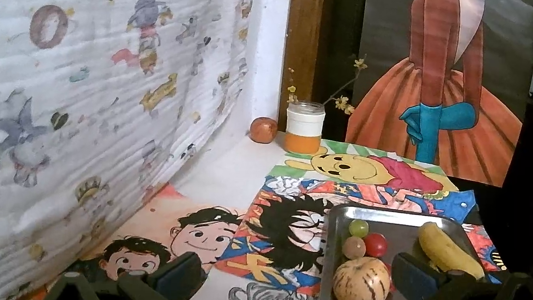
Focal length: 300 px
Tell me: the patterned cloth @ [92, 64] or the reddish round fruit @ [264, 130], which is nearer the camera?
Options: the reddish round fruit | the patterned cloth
the patterned cloth
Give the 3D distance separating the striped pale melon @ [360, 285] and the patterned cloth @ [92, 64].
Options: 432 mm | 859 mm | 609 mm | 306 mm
306 mm
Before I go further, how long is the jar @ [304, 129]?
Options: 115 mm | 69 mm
115 mm
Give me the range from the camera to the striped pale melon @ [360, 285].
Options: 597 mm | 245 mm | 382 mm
245 mm
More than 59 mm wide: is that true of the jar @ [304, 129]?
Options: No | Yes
Yes
